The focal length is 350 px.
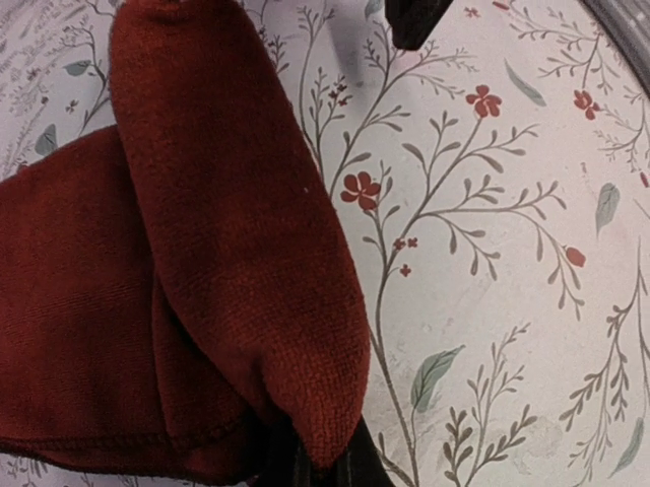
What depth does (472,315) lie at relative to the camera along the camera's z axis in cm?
11.2

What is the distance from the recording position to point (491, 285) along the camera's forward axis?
4.49 inches

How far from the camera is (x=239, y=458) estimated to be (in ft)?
0.282

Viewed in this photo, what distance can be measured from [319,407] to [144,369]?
0.221ft

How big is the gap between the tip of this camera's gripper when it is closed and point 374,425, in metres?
0.023

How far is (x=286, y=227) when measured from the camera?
0.082m

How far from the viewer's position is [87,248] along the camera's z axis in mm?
113

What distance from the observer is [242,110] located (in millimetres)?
89

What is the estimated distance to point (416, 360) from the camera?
109 mm

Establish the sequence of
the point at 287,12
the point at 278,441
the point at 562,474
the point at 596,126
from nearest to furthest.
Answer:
1. the point at 278,441
2. the point at 562,474
3. the point at 596,126
4. the point at 287,12

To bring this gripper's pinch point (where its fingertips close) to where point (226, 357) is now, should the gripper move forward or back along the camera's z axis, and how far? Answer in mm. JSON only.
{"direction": "back", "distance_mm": 18}

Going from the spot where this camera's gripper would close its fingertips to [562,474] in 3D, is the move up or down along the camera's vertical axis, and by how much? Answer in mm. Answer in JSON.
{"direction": "down", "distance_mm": 39}

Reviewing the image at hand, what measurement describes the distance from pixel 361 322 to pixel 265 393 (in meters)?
0.028

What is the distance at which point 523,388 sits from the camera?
0.102 meters

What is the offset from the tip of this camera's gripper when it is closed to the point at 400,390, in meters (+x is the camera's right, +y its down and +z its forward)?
(0.026, -0.001, 0.013)

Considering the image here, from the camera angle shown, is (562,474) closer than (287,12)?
Yes

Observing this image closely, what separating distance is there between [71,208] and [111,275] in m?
0.040

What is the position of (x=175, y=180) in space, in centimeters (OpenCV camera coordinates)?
(-3.7, -1.5, 8.2)

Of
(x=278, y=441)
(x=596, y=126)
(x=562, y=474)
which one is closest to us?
(x=278, y=441)

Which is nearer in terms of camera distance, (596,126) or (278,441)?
(278,441)

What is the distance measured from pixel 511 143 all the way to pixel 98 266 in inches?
6.81

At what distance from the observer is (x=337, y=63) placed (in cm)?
14.8

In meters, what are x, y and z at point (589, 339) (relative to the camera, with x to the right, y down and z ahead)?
(0.105, 0.039, 0.104)

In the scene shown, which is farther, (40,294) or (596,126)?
(596,126)

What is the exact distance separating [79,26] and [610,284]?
36.8 centimetres

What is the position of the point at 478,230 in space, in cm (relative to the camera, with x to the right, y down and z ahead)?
(5.8, -0.3, 12.0)

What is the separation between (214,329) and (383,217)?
0.073 meters
